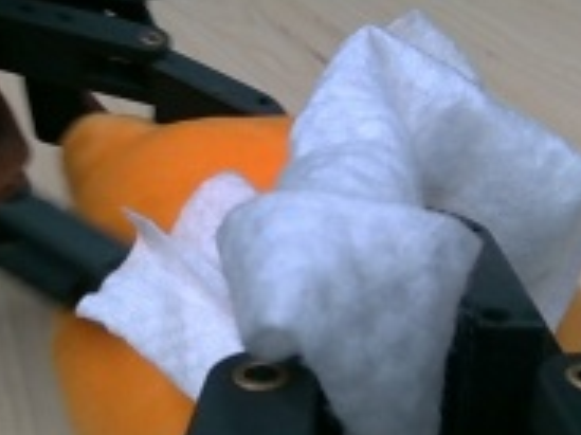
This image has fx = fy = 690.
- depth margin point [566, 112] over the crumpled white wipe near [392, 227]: 266 mm
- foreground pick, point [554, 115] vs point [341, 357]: point [341, 357]
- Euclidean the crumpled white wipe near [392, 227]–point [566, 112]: 300 mm
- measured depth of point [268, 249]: 78 mm
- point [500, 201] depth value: 95 mm
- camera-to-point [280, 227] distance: 78 mm
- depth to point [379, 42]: 96 mm
